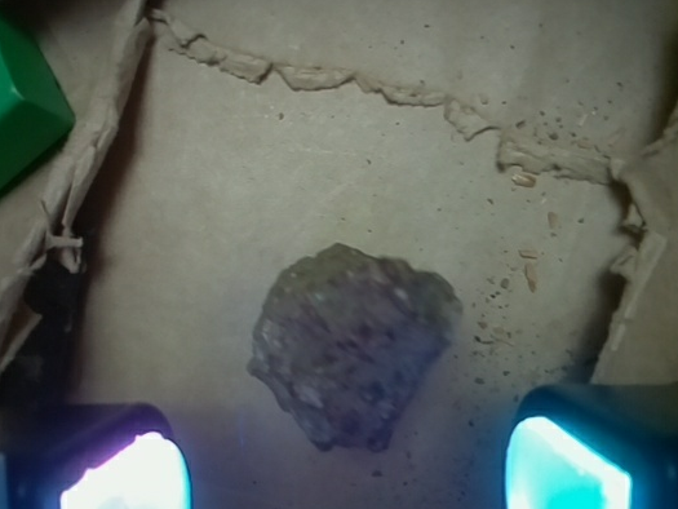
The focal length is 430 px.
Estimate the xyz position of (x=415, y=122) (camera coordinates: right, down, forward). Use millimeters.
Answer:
(15, -27, 87)

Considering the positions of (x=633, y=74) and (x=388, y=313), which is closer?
(x=388, y=313)

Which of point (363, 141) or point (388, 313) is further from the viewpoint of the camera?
point (363, 141)

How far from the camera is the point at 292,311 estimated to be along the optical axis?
0.068 m

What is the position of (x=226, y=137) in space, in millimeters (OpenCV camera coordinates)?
(-23, -24, 88)

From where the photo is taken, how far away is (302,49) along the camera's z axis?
3.43 inches

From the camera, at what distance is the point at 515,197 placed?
86mm

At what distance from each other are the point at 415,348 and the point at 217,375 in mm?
47

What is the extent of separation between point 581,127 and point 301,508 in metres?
0.097

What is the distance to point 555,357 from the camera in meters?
0.085

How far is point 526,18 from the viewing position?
0.277 ft

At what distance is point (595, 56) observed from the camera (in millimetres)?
83

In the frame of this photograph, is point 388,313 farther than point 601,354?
No

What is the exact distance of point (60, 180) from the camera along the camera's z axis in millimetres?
77

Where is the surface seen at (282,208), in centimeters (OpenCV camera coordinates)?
(-1.2, -0.9, 8.8)

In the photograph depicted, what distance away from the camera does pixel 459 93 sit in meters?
0.086

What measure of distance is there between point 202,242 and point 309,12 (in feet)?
0.170

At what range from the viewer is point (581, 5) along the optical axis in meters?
0.083

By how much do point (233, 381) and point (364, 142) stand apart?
0.186 feet

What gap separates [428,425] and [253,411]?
1.45 inches

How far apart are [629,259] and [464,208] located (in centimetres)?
3.4
